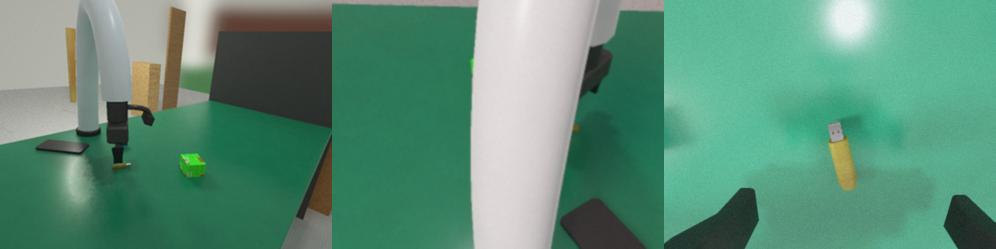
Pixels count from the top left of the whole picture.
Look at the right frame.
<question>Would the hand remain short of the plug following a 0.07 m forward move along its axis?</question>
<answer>No</answer>
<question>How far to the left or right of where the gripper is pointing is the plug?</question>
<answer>About 0.005 m to the left, I think.</answer>
